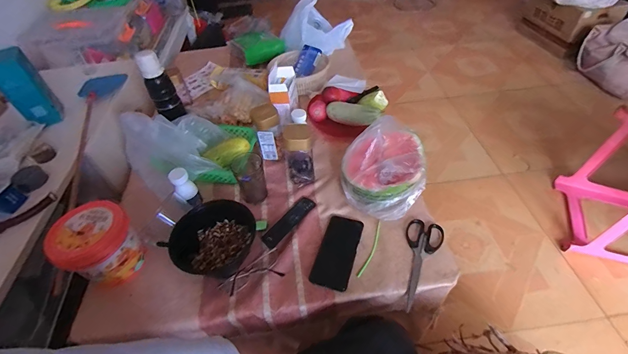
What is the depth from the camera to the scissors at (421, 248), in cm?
63.6
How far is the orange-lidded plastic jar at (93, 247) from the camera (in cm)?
62.9
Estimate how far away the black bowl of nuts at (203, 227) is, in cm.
66.3
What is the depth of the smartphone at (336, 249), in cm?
66.5
